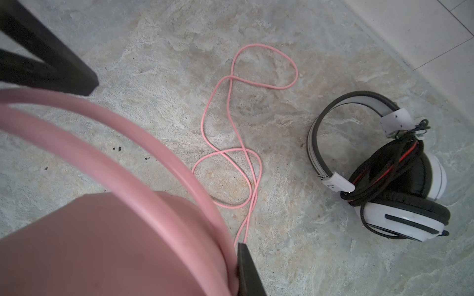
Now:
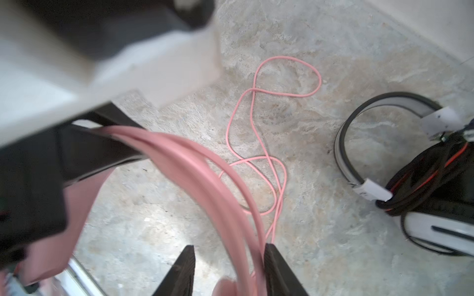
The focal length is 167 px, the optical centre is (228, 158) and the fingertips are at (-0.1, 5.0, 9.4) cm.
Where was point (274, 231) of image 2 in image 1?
[248, 224]
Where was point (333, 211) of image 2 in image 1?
[303, 202]
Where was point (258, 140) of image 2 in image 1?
[234, 132]
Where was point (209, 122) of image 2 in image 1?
[183, 109]
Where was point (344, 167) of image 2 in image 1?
[315, 161]
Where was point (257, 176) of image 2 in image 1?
[233, 169]
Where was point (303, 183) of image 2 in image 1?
[278, 176]
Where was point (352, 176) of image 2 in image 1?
[322, 170]
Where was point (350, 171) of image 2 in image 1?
[321, 164]
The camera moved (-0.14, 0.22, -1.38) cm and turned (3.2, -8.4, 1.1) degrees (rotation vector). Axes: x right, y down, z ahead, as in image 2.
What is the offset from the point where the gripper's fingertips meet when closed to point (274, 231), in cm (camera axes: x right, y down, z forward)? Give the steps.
In image 1: (248, 224)
Lens distortion: small
Without the rotation = (248, 224) rotated by (-3.2, 8.4, -1.1) degrees = (276, 237)
Parallax in y = 237 - 231 = 6 px, too small to triangulate
Depth by eye ≈ 28.7 cm
Right of the camera ≈ 8.0 cm
Down from the camera ≈ 11.8 cm
From the fingertips = (right, down, depth) - fingertips = (8.0, 11.8, 28.7) - (-0.1, 5.0, 9.4) = (8.1, 6.8, 19.3) cm
Between the fingers? no
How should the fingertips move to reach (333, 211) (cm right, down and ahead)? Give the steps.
In image 1: (303, 202)
Lens distortion: small
Without the rotation = (303, 202) rotated by (-3.2, 8.4, -1.1) degrees = (337, 214)
Parallax in x = 337 - 333 = 4 px, too small to triangulate
Depth by eye ≈ 28.8 cm
Right of the camera ≈ 18.2 cm
Down from the camera ≈ 8.5 cm
From the fingertips = (right, down, depth) - fingertips = (18.2, 8.5, 28.8) - (-0.1, 5.0, 9.4) = (18.3, 3.5, 19.4) cm
Between the fingers? no
